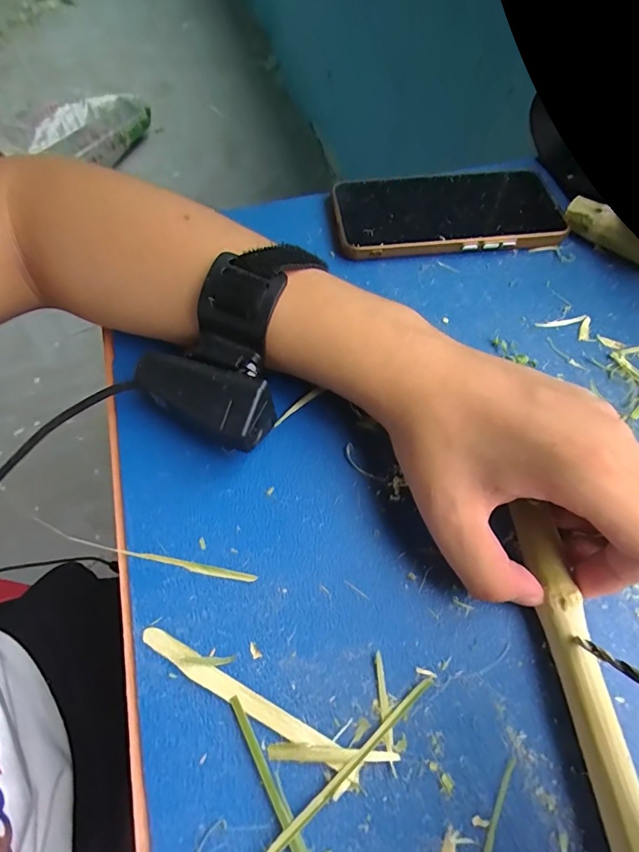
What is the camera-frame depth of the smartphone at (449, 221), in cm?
32.0
